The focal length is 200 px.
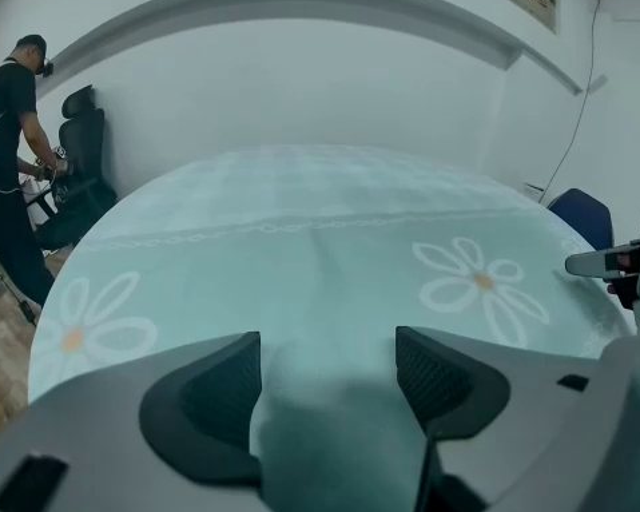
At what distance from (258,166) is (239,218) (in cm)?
23.1

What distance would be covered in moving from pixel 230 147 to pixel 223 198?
890mm

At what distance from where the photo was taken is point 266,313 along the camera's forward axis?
0.140m

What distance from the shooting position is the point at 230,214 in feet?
0.799

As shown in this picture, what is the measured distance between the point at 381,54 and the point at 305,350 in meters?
1.179

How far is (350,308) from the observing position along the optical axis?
14.6 centimetres

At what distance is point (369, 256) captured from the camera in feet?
0.630

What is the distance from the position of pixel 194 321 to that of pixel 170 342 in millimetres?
22

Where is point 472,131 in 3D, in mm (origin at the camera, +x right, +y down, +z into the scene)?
(881, -702, 857)

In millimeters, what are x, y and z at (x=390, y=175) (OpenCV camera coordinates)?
(155, -175, 404)

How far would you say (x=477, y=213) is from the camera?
0.291m

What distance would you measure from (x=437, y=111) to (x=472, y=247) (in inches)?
41.54

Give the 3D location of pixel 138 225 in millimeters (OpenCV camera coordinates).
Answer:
(-248, -37, 219)

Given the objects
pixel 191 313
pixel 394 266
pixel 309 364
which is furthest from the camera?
pixel 394 266

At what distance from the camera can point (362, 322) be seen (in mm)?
137

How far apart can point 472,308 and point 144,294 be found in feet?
0.909

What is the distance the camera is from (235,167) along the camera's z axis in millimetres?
399

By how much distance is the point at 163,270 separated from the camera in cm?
16.4

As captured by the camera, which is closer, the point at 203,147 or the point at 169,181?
the point at 169,181

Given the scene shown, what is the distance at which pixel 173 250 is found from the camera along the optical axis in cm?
18.6

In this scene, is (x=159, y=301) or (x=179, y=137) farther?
(x=179, y=137)

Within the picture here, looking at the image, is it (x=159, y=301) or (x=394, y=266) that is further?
(x=394, y=266)

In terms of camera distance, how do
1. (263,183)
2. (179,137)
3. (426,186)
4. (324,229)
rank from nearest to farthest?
(324,229), (263,183), (426,186), (179,137)
